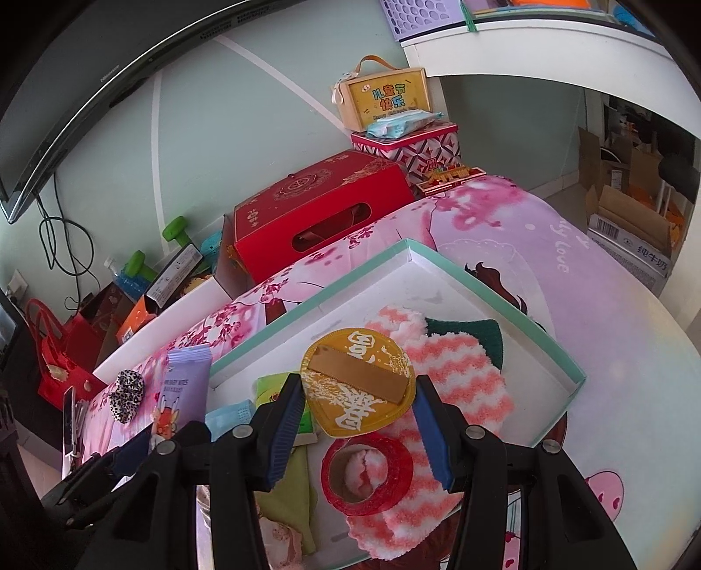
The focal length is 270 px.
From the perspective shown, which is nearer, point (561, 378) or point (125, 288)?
point (561, 378)

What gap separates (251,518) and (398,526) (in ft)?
0.358

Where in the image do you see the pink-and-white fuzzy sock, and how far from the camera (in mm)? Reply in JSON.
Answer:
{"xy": [451, 373], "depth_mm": 160}

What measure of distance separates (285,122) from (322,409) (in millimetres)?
676

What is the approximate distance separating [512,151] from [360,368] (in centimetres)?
113.4

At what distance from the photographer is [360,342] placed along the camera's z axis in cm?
12.5

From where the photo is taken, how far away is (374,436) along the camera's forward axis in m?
0.141

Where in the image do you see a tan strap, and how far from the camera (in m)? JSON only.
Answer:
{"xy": [357, 381], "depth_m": 0.113}

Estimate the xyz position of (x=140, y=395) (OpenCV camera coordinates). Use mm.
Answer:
(-340, 135, 310)

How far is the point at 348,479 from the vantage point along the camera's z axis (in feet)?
0.487

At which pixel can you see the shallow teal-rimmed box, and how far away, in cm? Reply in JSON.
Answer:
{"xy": [536, 365], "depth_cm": 18.0}

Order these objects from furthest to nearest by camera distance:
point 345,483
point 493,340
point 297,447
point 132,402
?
point 132,402 → point 297,447 → point 493,340 → point 345,483

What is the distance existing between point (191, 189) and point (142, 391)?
0.494 m

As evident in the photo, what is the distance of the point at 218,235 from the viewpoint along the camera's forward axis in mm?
569

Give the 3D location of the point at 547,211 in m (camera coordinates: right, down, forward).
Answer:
(0.271, -0.138, 0.289)

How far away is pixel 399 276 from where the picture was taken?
0.300 metres

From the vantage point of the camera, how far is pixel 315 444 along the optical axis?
0.669 feet

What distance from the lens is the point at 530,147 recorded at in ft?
2.655

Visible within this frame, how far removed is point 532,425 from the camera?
0.154 metres

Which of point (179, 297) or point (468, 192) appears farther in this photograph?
point (179, 297)
